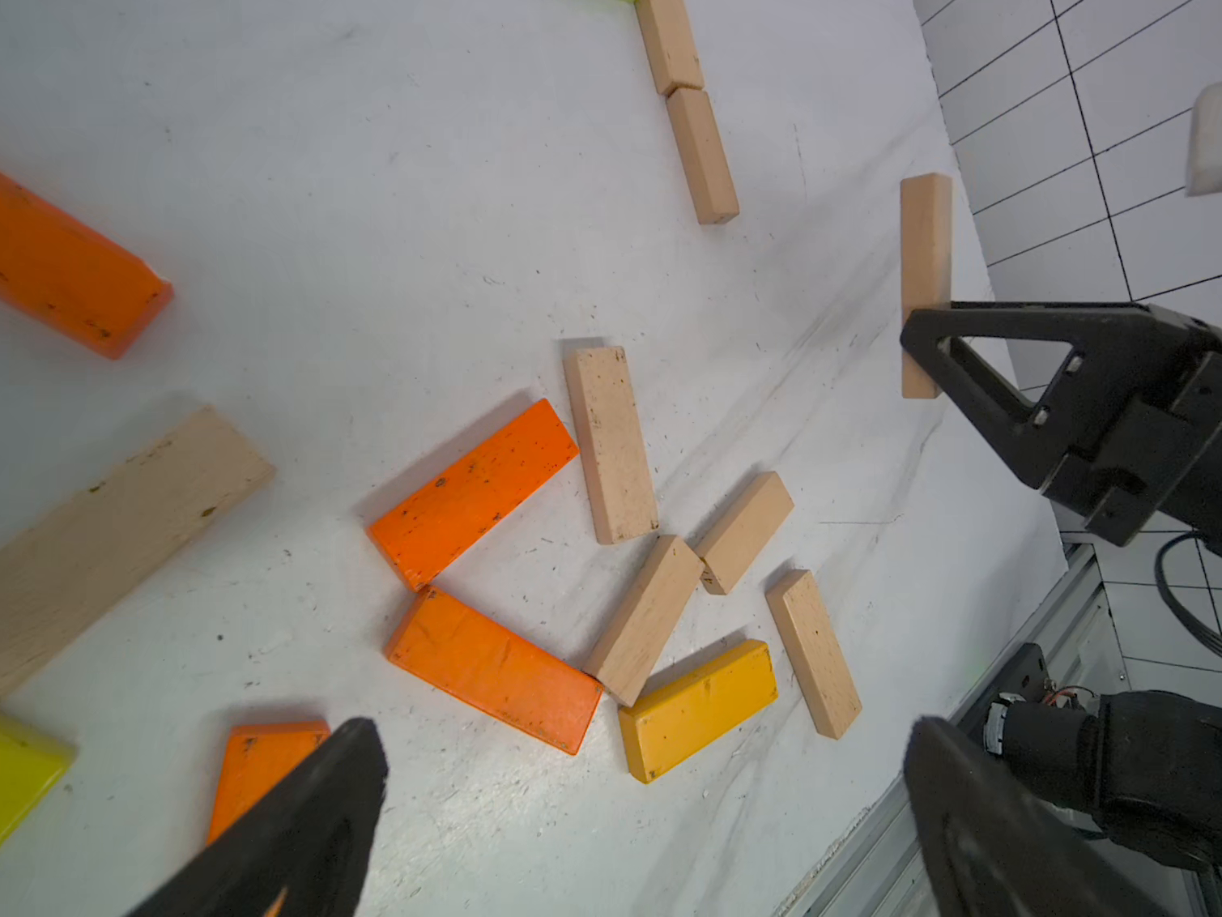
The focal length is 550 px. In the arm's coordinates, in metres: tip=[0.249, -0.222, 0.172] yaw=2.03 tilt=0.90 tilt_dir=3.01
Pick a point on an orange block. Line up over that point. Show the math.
Orange block: pixel (461, 651)
Spot straight below the gripper: (417, 653)
Offset right in the image ≈ 0.017 m
Offset up in the image ≈ -0.001 m
Image right, in the arm's axes = (cos(yaw), sin(yaw)) = (cos(2.03), sin(2.03)) = (-0.443, 0.896)
Image up, in the arm's axes = (-sin(yaw), cos(yaw)) = (-0.896, -0.443)
Move = offset right × image right + offset up × image up = 0.017 × (-0.443, 0.896) + (-0.001) × (-0.896, -0.443) = (-0.007, 0.016) m
Goal = tip + move = (0.249, -0.222) + (-0.007, 0.016) = (0.242, -0.206) m
Distance to move = √((-0.007)² + 0.016²) = 0.017 m
Lined up before the move (within 0.02 m)? 0.017 < 0.02, so yes
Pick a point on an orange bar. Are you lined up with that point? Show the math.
Orange bar: pixel (67, 260)
Spot straight below the gripper: (417, 653)
Offset right in the image ≈ -0.113 m
Offset up in the image ≈ 0.114 m
Image right, in the arm's axes = (cos(yaw), sin(yaw)) = (cos(2.03), sin(2.03)) = (-0.443, 0.896)
Image up, in the arm's axes = (-sin(yaw), cos(yaw)) = (-0.896, -0.443)
Move = offset right × image right + offset up × image up = -0.113 × (-0.443, 0.896) + 0.114 × (-0.896, -0.443) = (-0.052, -0.152) m
Goal = tip + move = (0.249, -0.222) + (-0.052, -0.152) = (0.197, -0.374) m
Distance to move = √((-0.052)² + (-0.152)²) = 0.161 m
Lined up (within 0.02 m)? 0.161 ≥ 0.02, so no
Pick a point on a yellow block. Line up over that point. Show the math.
Yellow block: pixel (678, 719)
Spot straight below the gripper: (417, 653)
Offset right in the image ≈ 0.124 m
Offset up in the image ≈ -0.037 m
Image right, in the arm's axes = (cos(yaw), sin(yaw)) = (cos(2.03), sin(2.03)) = (-0.443, 0.896)
Image up, in the arm's axes = (-sin(yaw), cos(yaw)) = (-0.896, -0.443)
Move = offset right × image right + offset up × image up = 0.124 × (-0.443, 0.896) + (-0.037) × (-0.896, -0.443) = (-0.022, 0.127) m
Goal = tip + move = (0.249, -0.222) + (-0.022, 0.127) = (0.227, -0.095) m
Distance to move = √((-0.022)² + 0.127²) = 0.129 m
Lined up before the move (within 0.02 m)? 0.129 ≥ 0.02, so no
